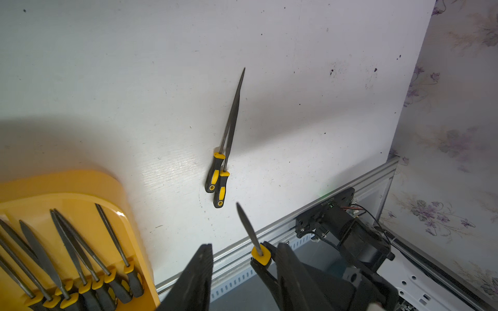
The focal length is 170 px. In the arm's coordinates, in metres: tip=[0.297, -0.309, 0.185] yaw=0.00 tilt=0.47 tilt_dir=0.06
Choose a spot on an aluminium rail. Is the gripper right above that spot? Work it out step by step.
Aluminium rail: pixel (269, 233)
Spot straight below the gripper: (186, 140)
Gap right in the image ≈ 0.149 m
Gap up in the image ≈ -0.246 m
Image right, in the arm's axes = (cos(yaw), sin(yaw)) = (cos(0.00), sin(0.00)) = (1.000, 0.000)
Image up, in the arm's axes = (-sin(yaw), cos(yaw)) = (0.000, 1.000)
Move = gap right * image right + gap up * image up = 0.149 * (1.000, 0.000) + (-0.246) * (0.000, 1.000) = (0.149, -0.246) m
Target = tip + move = (0.297, -0.309) + (0.149, -0.246) = (0.446, -0.555) m
Length of the move = sqrt(0.149^2 + (-0.246)^2) = 0.288 m
Lined up (within 0.02 m)? 0.288 >= 0.02, so no
